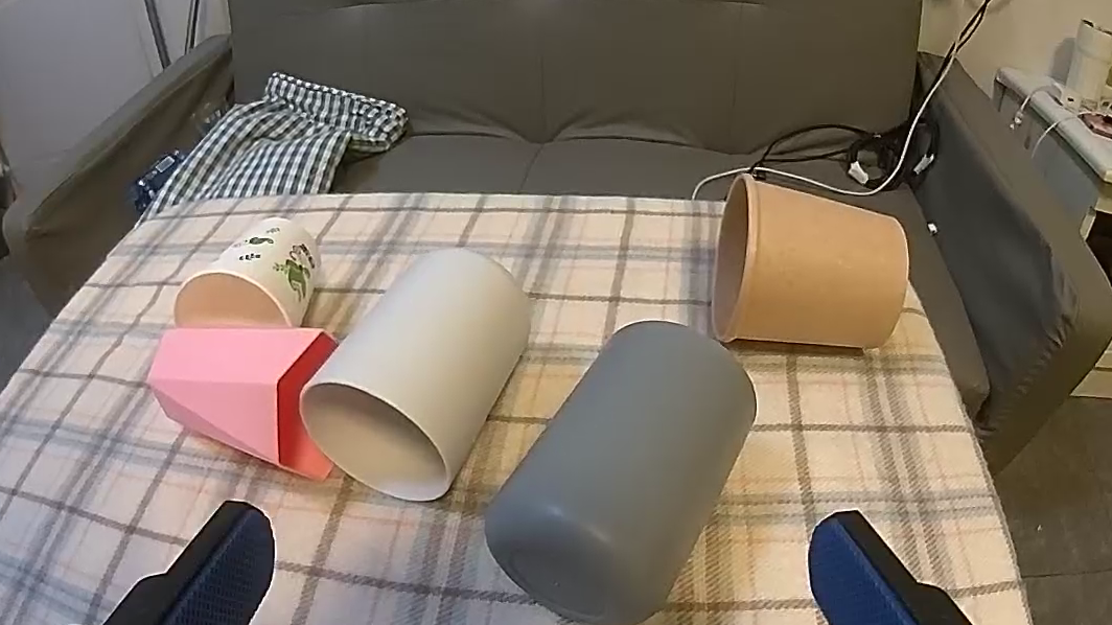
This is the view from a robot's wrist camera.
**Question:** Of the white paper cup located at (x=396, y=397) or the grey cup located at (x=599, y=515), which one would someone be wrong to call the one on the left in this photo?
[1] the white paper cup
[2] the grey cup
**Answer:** [2]

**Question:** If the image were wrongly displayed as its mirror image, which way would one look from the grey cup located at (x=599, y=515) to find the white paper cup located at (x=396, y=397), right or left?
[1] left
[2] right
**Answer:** [2]

